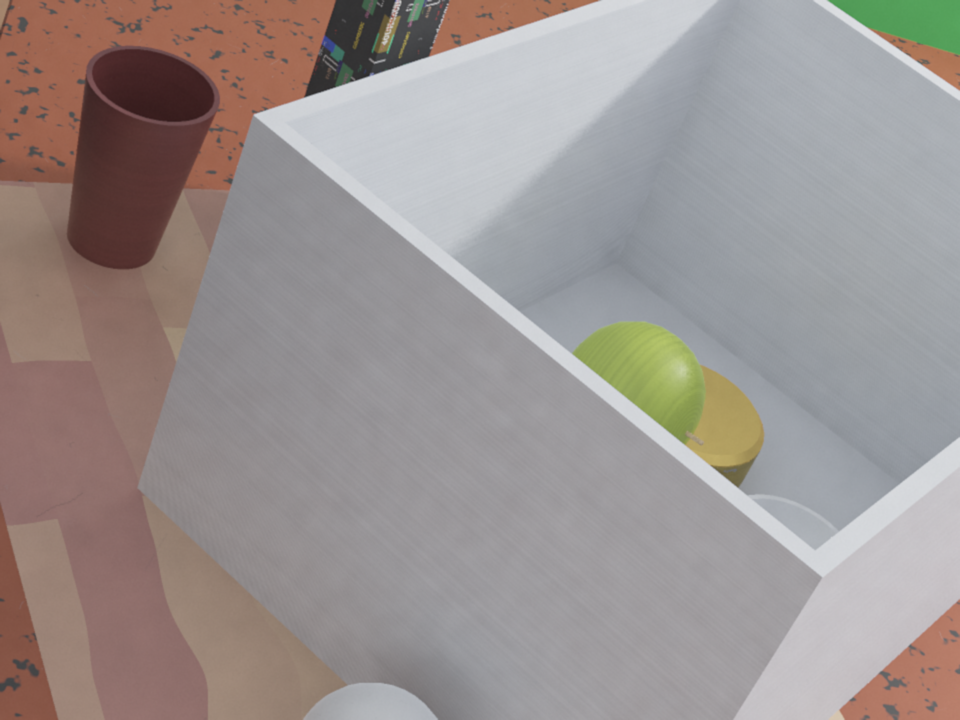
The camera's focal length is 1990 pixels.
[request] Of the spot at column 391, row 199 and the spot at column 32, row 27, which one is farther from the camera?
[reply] spot at column 32, row 27
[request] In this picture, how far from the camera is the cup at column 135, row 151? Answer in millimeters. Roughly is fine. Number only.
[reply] 1013
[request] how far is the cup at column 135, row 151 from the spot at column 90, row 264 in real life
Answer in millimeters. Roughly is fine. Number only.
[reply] 84
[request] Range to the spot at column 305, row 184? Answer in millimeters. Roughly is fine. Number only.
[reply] 815
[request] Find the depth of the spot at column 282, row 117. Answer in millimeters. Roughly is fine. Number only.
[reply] 827
